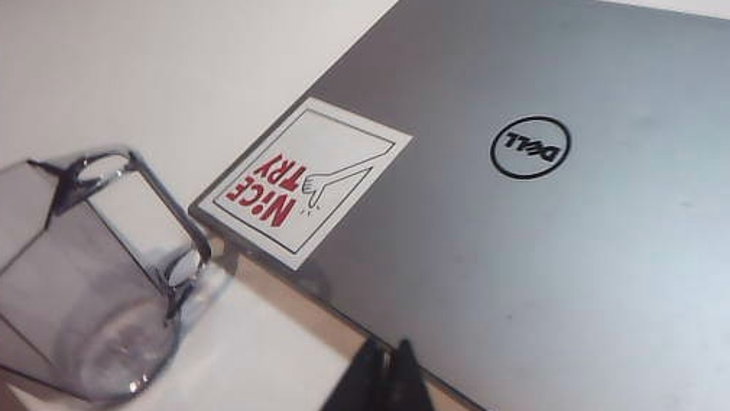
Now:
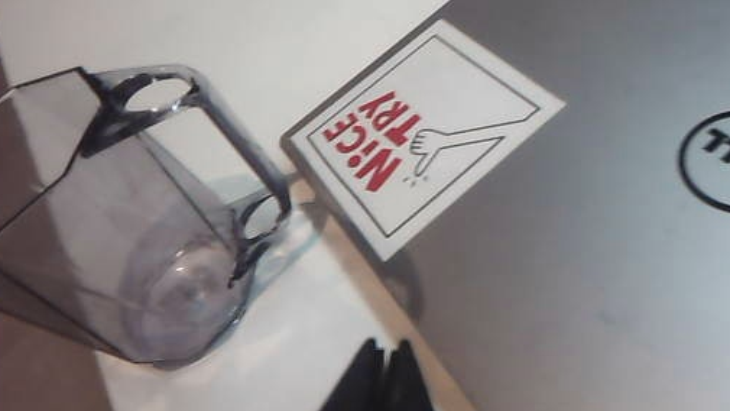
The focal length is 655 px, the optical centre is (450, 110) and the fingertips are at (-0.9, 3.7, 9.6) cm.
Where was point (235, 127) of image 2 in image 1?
[165, 187]
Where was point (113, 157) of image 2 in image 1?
[71, 219]
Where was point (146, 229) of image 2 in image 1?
[90, 288]
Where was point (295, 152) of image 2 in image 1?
[204, 215]
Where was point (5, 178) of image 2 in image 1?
out of view
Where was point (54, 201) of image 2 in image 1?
[35, 254]
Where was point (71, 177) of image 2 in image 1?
[49, 231]
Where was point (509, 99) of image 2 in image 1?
[371, 141]
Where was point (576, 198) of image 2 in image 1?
[428, 195]
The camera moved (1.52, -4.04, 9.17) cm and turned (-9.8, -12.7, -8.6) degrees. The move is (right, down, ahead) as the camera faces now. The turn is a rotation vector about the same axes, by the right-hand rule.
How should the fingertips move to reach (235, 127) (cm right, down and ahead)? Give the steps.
In image 1: (165, 187)
Lens distortion: small
With the camera's turn undone = (165, 187) rotated by (9.8, 12.7, 8.6) degrees = (325, 43)
Disparity in x = 325 - 235 = 90 px
Pixels from centre = 325 - 450 = -125 px
Depth = (focal length * move right - pixels from centre * move ahead) / disparity = (655 * 1.52 - (-125) * 9.17) / 90 = (995.6 - (-1146.25)) / 90 = 2141.85 / 90 = 23.8 cm
Right of the camera = (x - centre x) * depth / focal length = (235 - 450) * 23.8 / 655 = -7.8 cm
Down from the camera = (y - centre y) * depth / focal length = (127 - 110) * 23.8 / 655 = 0.6 cm
From the fingertips = (right, down, depth) - fingertips = (-7.8, 0.6, 23.8) - (-0.9, 3.7, 9.6) = (-6.9, -3.1, 14.2) cm
Between the fingers? no
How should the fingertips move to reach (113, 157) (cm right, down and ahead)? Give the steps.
In image 1: (71, 219)
Lens distortion: small
With the camera's turn undone = (71, 219) rotated by (9.8, 12.7, 8.6) degrees = (244, 59)
Disparity in x = 244 - 113 = 131 px
Pixels from centre = 244 - 450 = -206 px
Depth = (focal length * move right - pixels from centre * move ahead) / disparity = (655 * 1.52 - (-206) * 9.17) / 131 = (995.6 - (-1889.02)) / 131 = 2884.62 / 131 = 22.0 cm
Right of the camera = (x - centre x) * depth / focal length = (113 - 450) * 22.0 / 655 = -11.3 cm
Down from the camera = (y - centre y) * depth / focal length = (157 - 110) * 22.0 / 655 = 1.6 cm
From the fingertips = (right, down, depth) - fingertips = (-11.3, 1.6, 22.0) - (-0.9, 3.7, 9.6) = (-10.4, -2.1, 12.4) cm
Between the fingers? no
